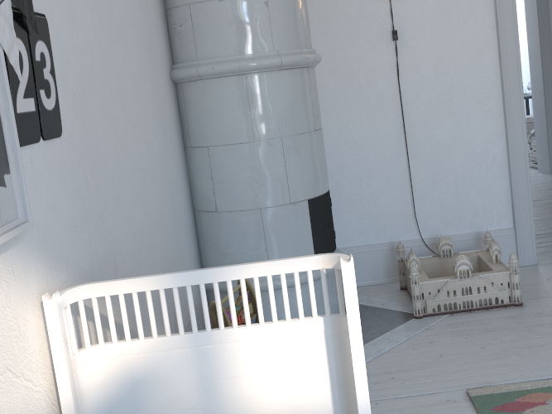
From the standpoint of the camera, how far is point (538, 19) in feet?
21.9

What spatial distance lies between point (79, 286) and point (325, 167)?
2.16m

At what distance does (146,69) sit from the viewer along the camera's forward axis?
3.02 m

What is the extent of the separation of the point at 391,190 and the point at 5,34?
2879 mm

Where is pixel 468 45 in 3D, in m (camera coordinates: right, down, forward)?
(1.07, -0.89, 3.97)

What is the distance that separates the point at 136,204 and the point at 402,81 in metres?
1.98

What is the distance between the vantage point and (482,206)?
4.12 meters

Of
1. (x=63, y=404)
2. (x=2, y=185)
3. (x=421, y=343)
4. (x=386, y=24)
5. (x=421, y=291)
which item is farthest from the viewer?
(x=386, y=24)

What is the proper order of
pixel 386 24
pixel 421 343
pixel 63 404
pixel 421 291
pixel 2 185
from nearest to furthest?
pixel 2 185 → pixel 63 404 → pixel 421 343 → pixel 421 291 → pixel 386 24

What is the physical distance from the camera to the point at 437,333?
332 centimetres

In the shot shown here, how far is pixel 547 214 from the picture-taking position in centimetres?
530

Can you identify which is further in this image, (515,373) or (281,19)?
(281,19)

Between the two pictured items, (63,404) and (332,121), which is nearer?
(63,404)

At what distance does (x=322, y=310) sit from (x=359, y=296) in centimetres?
43

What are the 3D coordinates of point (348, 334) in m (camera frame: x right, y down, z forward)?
(0.17, 0.29, 1.69)

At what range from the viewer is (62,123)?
1909 millimetres

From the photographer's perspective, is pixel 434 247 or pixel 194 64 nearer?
pixel 194 64

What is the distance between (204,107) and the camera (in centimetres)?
345

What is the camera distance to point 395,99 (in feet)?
13.2

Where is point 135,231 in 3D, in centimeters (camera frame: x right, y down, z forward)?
(-48, 8, 253)

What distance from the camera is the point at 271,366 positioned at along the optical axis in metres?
1.73

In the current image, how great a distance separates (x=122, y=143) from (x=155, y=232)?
0.46m

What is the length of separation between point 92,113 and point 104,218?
0.31 meters
